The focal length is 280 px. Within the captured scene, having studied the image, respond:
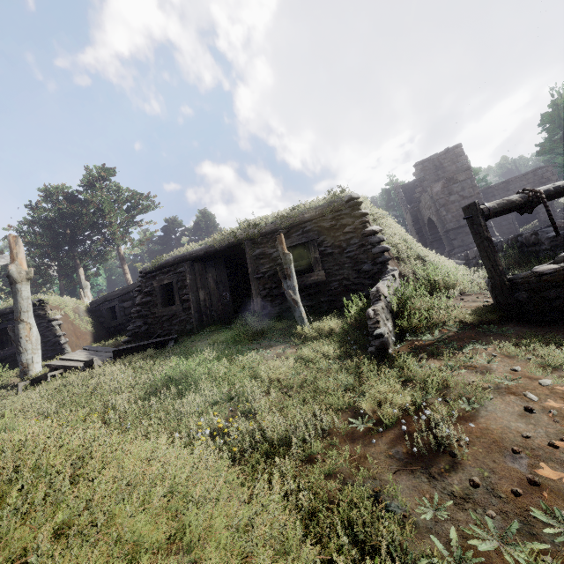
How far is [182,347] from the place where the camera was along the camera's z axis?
7520 millimetres

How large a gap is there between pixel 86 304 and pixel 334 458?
16875 millimetres

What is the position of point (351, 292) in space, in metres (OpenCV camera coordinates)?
(1.77, 0.26, 7.20)

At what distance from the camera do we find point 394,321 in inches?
191

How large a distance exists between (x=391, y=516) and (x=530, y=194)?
4.96 meters

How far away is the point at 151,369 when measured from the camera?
5996mm

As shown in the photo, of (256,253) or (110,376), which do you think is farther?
(256,253)

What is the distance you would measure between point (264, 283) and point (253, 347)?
283 cm

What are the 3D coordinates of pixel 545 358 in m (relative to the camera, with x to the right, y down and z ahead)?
(2.84, 0.82, 3.03)

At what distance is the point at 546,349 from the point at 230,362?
4427mm

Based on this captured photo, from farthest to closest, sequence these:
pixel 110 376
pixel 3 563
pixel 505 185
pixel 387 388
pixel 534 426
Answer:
pixel 505 185
pixel 110 376
pixel 387 388
pixel 534 426
pixel 3 563

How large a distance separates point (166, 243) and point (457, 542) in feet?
162

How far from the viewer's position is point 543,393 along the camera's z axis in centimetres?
259

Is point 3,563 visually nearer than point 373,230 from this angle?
Yes

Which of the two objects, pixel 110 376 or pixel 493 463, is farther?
pixel 110 376

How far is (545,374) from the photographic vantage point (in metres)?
2.78

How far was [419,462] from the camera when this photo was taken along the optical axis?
221 cm

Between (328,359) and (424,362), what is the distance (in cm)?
144

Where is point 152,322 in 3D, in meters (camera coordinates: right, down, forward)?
(-4.88, 1.55, 10.66)

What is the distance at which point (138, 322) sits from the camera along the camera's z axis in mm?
10734

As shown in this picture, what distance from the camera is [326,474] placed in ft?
7.57

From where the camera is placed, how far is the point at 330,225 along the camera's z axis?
732cm

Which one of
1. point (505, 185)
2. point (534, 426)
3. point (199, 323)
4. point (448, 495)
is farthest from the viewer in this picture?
point (505, 185)
